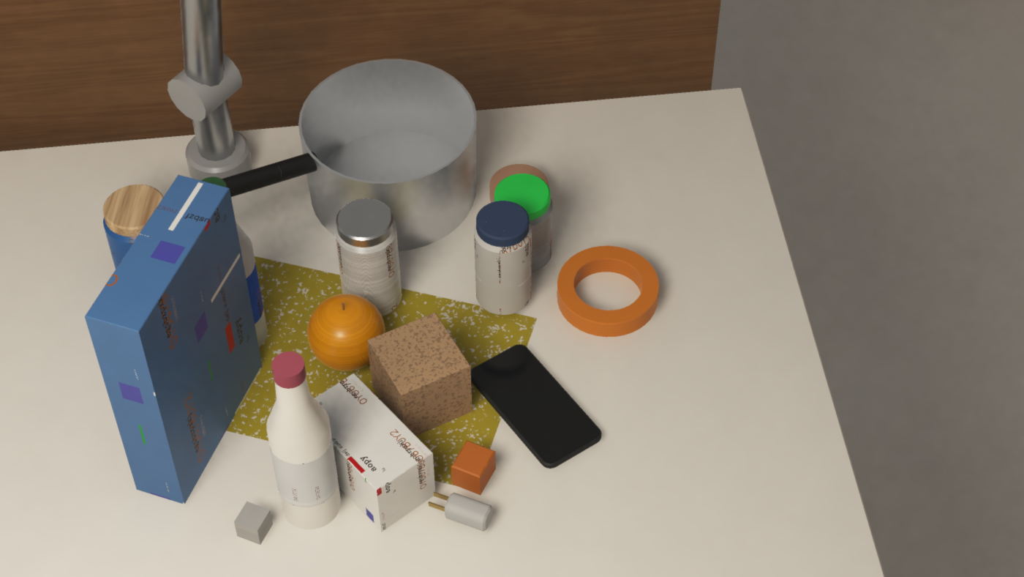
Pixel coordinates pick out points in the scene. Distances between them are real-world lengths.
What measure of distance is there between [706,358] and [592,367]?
0.407 feet

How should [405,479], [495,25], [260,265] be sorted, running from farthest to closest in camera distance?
[495,25]
[260,265]
[405,479]

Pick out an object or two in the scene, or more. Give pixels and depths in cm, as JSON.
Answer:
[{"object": "jar", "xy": [503, 258], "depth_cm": 186.1}]

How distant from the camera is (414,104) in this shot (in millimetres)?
2086

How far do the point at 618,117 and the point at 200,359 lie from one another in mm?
662

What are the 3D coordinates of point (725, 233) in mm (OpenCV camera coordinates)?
(245, -62, 2017)

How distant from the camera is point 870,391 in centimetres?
300.5

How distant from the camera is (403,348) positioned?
71.22 inches

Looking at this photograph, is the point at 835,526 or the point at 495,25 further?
the point at 495,25

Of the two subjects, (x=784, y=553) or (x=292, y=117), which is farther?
(x=292, y=117)

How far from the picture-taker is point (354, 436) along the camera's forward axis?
1.745 m

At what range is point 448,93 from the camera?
2.042 m

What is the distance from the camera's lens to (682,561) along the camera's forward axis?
1.737 meters

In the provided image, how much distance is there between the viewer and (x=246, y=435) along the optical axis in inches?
72.36

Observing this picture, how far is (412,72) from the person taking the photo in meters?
2.049

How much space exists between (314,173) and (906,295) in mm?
1508

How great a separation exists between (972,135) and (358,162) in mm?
1703

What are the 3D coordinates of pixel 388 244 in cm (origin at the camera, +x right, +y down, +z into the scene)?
(-13.0, -4.6, 185.8)
